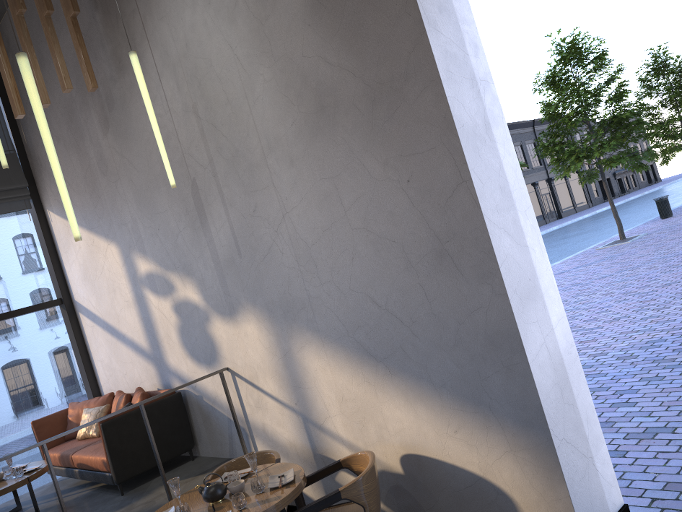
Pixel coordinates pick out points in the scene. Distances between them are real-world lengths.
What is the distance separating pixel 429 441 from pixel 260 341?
67.5 inches

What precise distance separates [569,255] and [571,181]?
3261 cm

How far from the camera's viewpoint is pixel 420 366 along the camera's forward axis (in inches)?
156

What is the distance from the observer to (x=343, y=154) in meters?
4.05

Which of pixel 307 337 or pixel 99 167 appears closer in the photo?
pixel 307 337

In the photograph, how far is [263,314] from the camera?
5.06 meters

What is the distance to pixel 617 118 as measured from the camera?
1860 cm

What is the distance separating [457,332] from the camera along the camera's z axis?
12.2ft

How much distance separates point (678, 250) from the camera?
14461 mm

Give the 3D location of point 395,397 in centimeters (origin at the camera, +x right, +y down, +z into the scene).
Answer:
(36, 93, 420)

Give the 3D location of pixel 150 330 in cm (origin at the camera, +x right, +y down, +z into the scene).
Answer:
(-196, 76, 656)

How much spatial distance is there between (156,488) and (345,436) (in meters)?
2.12

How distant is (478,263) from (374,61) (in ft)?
4.30

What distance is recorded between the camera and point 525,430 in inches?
138

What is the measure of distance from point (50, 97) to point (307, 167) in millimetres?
4215

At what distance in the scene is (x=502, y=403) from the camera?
359 cm

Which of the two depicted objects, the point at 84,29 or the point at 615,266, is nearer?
the point at 84,29

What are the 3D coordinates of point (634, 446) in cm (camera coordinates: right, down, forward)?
(227, 148, 495)

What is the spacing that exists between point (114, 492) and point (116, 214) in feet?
8.90

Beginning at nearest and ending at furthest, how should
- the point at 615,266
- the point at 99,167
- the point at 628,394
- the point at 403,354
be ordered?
the point at 403,354 → the point at 628,394 → the point at 99,167 → the point at 615,266

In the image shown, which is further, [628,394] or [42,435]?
[42,435]

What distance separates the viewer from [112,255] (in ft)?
22.4

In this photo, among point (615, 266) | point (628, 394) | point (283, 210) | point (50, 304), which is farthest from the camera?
point (615, 266)
